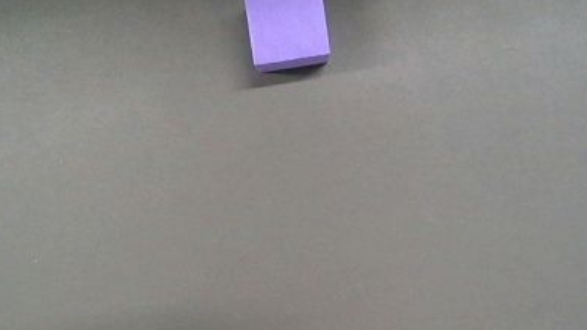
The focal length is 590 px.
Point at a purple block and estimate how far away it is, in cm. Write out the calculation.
Position in the image: (283, 12)
Edge pixels: (250, 30), (324, 19)
Apparent size = √((324 − 250)² + (30 − 19)²) = 75 px
Real size ≈ 5.8 cm
Depth = focal length × real size ÷ apparent size = 590 × 5.8 ÷ 75 = 45.6 cm
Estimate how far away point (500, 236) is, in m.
0.540
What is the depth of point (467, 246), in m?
0.542
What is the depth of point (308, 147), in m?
0.534
